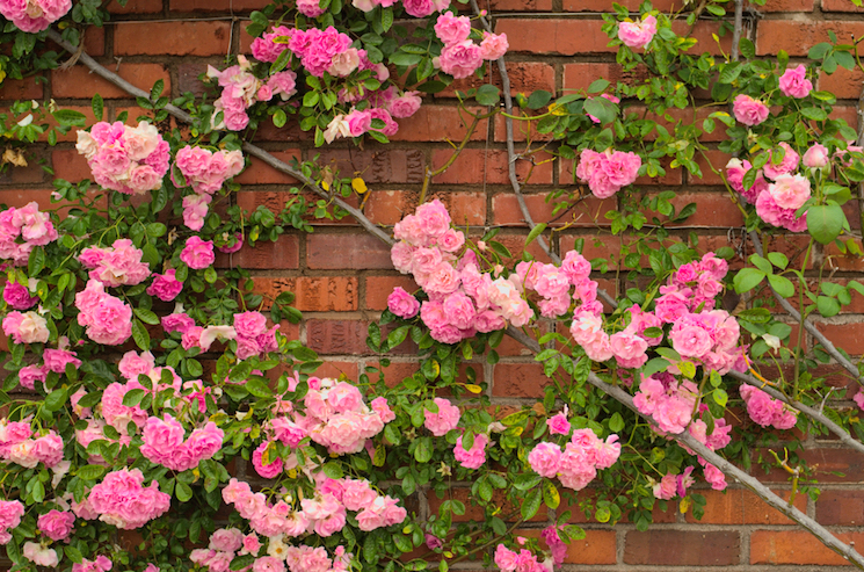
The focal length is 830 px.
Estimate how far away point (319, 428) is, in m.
1.291
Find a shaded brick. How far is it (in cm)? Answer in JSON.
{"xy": [682, 548], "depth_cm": 142.8}
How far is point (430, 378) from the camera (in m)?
1.355
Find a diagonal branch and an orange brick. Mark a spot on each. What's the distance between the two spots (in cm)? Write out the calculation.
Diagonal branch: pixel (247, 146), depth ≈ 137.6 cm
Orange brick: pixel (104, 87), depth ≈ 138.7 cm
Gap in the image plane ≈ 26.2 cm
Depth gap = 138.7 - 137.6 = 1.1 cm
Total distance = √(gap in the image plane² + depth gap²) = √(26.2² + 1.1²) = 26.2 cm
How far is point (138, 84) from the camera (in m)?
1.383
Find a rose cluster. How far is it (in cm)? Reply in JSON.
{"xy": [574, 458], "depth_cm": 125.2}
